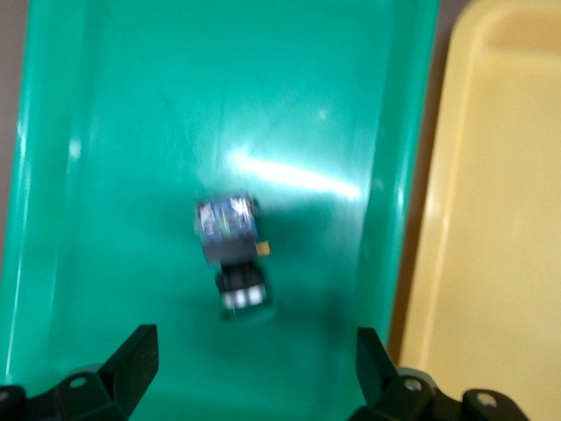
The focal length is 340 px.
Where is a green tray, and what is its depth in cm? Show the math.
Location: (160, 105)
Opposite edges: (13, 181), (404, 222)
Apparent span = sqrt((404 - 13)^2 + (222 - 181)^2) = 393 px
Actual span: about 25.0 cm
Distance = focal length * actual span / apparent span = 340 * 25.0 / 393 = 21.6 cm
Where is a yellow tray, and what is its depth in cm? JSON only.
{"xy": [484, 326], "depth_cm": 22.9}
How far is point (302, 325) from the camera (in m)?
0.236
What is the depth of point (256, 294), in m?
0.202
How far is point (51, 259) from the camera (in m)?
0.240
